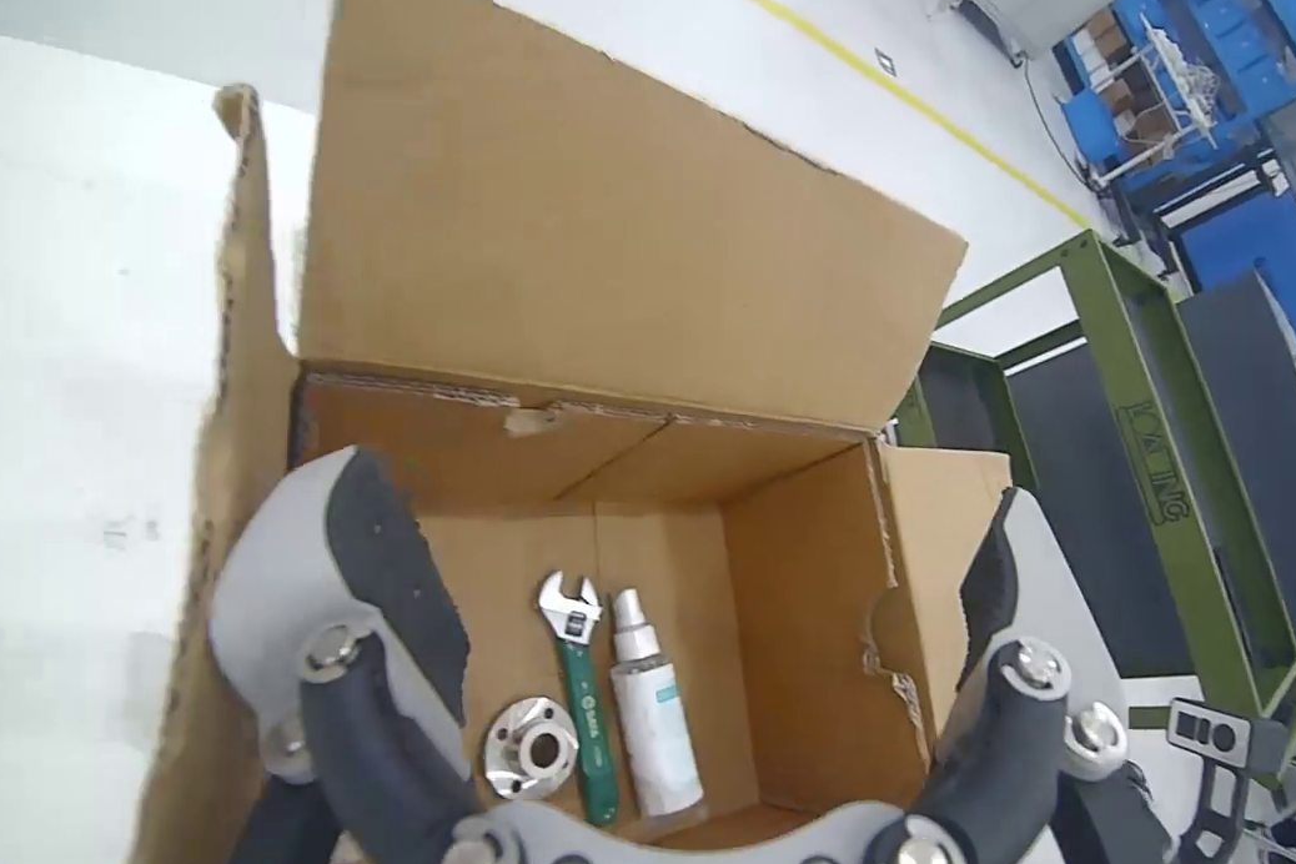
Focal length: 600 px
How wide does the bottle at (651, 718) measure? Answer in millimetres. Just the number.

38

In the real world, how long is the bottle at (651, 718)? Answer in millimetres. Just the number.

133

distance camera the wrench at (579, 692)
Answer in millimetres. Just the number.

360

Say how far the flange at (526, 752) is from the wrench at (579, 692). Answer in millimetres. Just the number.

46

